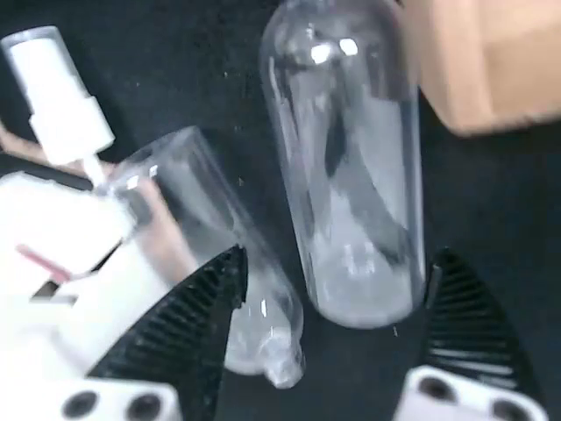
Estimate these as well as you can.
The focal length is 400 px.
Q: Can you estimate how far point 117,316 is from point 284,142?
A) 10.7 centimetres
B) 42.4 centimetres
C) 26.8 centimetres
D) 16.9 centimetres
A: A)
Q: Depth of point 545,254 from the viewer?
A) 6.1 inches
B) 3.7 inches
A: A)
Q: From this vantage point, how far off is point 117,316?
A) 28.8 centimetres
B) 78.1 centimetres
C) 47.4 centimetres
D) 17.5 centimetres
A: D)
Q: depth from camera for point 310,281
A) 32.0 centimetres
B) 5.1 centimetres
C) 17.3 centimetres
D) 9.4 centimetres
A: C)
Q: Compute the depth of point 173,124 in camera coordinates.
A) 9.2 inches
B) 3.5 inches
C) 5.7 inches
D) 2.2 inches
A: C)
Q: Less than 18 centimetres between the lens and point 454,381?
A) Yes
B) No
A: A)
